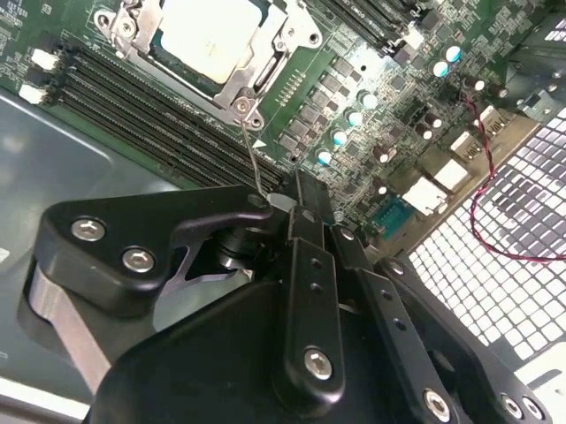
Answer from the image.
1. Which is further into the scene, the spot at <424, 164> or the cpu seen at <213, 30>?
The spot at <424, 164>
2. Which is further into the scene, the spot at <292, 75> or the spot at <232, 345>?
The spot at <292, 75>
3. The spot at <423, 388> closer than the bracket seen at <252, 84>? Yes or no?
Yes
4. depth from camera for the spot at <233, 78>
About 19.1 centimetres
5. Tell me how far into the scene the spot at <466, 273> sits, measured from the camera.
About 17.5 centimetres
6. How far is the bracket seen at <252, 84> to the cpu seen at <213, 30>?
About 3.3 centimetres
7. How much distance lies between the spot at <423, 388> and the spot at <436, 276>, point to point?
About 13.7 centimetres
